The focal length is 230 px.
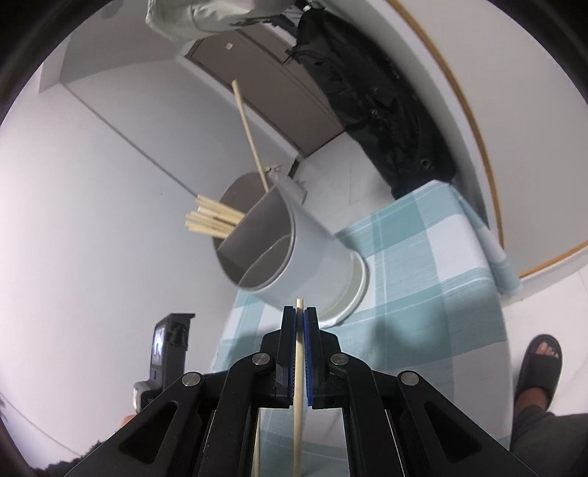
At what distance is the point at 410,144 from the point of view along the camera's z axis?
30.6cm

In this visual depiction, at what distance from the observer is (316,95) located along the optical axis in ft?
6.205

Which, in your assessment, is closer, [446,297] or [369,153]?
[446,297]

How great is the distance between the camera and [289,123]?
7.248 feet

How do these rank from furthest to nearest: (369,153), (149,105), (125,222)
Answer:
(149,105), (125,222), (369,153)

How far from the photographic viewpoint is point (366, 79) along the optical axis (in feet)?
0.832

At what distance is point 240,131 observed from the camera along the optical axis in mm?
1946

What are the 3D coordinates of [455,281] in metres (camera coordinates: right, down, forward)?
(0.137, 0.024, 0.167)

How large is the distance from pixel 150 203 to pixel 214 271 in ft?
1.896

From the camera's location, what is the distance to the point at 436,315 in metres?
0.164

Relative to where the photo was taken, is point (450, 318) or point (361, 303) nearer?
point (450, 318)

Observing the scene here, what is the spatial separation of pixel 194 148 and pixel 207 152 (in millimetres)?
116

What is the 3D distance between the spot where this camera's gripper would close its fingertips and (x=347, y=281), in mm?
115

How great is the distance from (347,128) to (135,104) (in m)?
1.846

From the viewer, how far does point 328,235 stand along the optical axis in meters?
0.233

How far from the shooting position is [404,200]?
28.4cm

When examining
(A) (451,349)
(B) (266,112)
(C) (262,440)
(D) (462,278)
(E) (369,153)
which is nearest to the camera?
(A) (451,349)

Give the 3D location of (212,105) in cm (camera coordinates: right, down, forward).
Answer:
(-87.4, -146.6, 175.5)

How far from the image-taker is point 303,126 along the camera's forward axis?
2210 mm

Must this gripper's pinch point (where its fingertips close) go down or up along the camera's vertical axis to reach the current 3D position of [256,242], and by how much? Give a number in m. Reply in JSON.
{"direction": "up", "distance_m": 0.050}

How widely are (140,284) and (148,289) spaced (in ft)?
0.175

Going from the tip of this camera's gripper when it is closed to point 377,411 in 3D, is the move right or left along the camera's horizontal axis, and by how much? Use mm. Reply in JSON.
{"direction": "right", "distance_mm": 21}

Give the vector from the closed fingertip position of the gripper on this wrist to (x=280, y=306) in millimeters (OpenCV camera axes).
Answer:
(-22, 17, 97)

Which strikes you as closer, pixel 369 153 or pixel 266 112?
pixel 369 153

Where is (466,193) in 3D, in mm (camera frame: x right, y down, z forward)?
(311, -115, 331)

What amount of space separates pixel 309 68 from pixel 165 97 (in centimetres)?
195.1

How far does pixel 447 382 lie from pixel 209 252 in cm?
136.1
